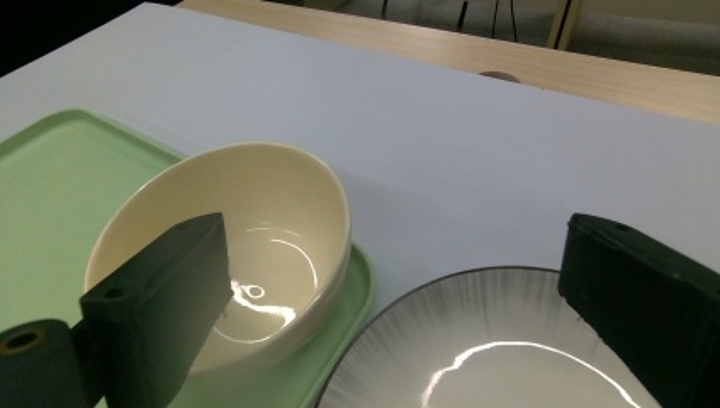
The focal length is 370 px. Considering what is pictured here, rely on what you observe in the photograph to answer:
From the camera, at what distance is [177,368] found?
6.9 cm

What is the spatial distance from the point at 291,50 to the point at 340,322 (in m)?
0.316

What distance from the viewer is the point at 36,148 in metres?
0.338

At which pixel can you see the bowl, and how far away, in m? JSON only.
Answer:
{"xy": [255, 230], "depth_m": 0.233}

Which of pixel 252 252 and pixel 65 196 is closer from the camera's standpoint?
pixel 252 252

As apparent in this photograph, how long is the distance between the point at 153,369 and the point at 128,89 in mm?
425

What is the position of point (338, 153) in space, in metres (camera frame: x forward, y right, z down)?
(0.286, -0.016, -0.038)

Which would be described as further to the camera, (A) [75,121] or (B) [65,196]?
(A) [75,121]

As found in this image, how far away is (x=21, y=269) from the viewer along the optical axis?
0.247 metres

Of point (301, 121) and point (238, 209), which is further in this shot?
point (301, 121)

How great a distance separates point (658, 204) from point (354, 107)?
22.6cm

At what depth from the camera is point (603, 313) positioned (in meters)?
0.081

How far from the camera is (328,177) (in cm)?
18.1

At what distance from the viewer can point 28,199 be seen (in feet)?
0.959

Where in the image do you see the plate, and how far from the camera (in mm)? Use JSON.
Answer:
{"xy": [491, 349], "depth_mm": 173}

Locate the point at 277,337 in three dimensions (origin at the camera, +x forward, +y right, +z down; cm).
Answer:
(13.5, -3.0, 4.9)

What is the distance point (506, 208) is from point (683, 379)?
0.177 meters

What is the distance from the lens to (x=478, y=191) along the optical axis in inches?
9.68

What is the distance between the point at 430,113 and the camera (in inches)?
11.98
